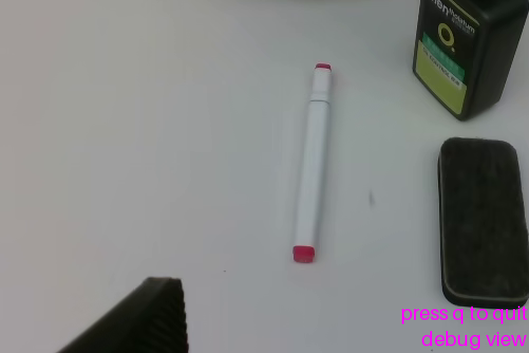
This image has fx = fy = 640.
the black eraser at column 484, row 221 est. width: 5.1 centimeters
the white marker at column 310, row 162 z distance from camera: 42.1 centimeters
